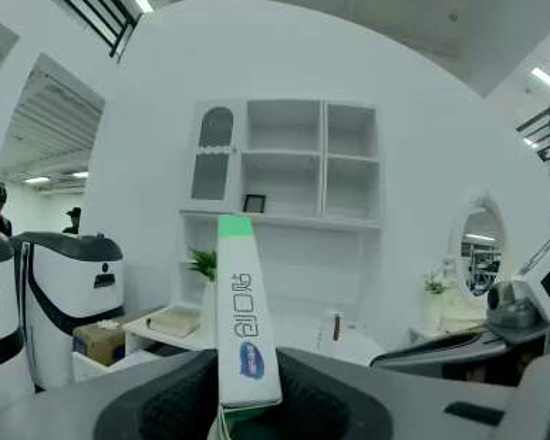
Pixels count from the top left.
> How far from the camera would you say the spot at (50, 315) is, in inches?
23.5
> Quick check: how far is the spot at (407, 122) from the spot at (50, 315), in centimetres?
229.4
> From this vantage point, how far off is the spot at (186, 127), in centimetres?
139.2
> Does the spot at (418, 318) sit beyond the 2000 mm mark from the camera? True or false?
False
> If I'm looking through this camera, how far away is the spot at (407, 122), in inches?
51.4
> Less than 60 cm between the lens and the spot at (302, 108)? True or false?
False
